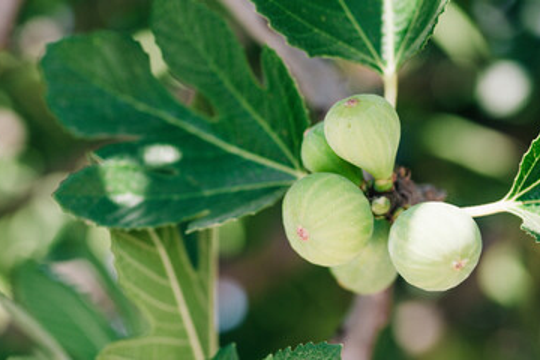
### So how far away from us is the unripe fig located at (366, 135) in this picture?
I'd estimate 42.5 centimetres.

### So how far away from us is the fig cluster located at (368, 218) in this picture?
I'd estimate 42.8 centimetres.

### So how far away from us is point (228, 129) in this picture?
I'd estimate 50.8 centimetres.

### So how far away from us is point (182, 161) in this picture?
I'd estimate 50.4 centimetres.

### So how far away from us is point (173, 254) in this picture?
I'd estimate 52.1 centimetres.

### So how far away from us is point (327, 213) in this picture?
I'd estimate 41.3 centimetres.

